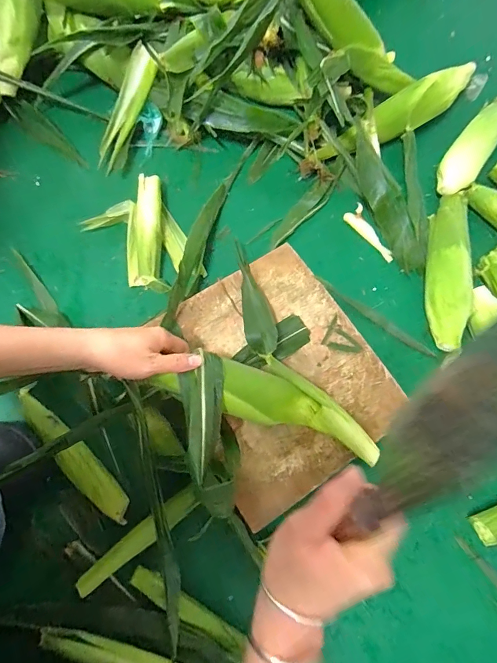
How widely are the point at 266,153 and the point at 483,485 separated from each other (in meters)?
0.56

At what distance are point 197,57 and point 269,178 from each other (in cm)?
19.5

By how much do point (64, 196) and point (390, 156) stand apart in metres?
0.53

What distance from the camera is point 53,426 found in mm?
464

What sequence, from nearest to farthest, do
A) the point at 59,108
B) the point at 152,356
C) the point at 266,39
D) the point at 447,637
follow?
the point at 152,356
the point at 447,637
the point at 266,39
the point at 59,108

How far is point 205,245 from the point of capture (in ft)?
1.80

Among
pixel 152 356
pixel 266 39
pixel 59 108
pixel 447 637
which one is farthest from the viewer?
pixel 59 108

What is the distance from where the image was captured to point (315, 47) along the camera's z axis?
556 mm

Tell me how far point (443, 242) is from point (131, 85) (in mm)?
513

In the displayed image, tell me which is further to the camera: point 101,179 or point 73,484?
point 101,179

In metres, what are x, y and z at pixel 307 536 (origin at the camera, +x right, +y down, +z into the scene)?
(0.040, 0.139, 0.262)

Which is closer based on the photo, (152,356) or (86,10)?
(152,356)

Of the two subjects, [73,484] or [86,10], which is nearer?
[73,484]

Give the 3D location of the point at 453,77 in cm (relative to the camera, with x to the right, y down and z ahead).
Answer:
(33.0, -40.7, 62.1)

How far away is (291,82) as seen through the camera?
0.60m

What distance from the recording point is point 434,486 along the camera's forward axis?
19.85 inches

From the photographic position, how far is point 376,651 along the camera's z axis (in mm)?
439

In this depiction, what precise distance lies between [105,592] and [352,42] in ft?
2.61

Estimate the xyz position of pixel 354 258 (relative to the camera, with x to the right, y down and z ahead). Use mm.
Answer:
(161, -111, 586)

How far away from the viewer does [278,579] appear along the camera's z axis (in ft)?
0.88

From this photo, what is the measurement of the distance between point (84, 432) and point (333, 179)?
50.3 centimetres

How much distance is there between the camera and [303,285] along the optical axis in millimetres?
549

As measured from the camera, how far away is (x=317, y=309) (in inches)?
21.28
